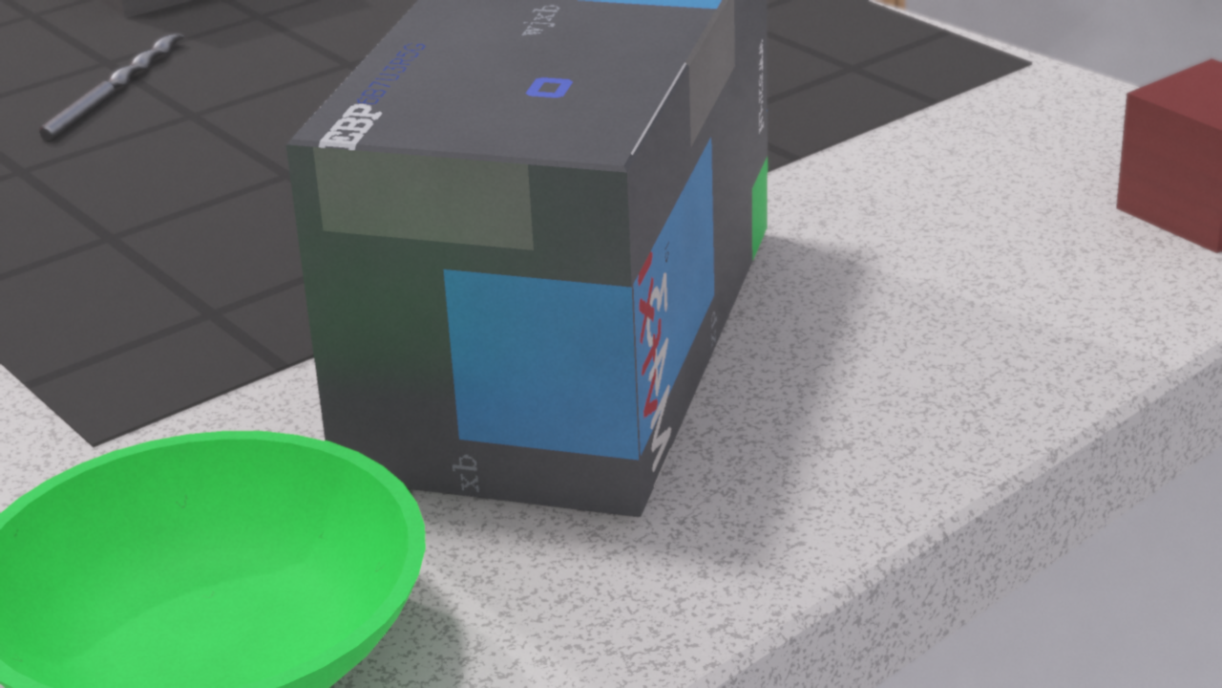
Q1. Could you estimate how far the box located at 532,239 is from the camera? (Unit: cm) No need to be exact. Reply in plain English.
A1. It's roughly 38 cm from the lens.

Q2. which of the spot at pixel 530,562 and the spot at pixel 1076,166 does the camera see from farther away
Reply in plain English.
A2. The spot at pixel 1076,166, by depth.

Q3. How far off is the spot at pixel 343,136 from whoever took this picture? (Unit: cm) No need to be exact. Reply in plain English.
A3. About 38 cm.

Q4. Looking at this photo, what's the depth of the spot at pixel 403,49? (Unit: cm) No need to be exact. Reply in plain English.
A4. Approximately 41 cm.

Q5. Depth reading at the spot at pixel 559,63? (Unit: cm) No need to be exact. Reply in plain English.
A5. Estimated at 41 cm.

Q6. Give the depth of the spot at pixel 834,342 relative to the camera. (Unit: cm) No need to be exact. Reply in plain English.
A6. 46 cm.

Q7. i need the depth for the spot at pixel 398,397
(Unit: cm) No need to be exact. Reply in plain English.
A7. Approximately 40 cm.

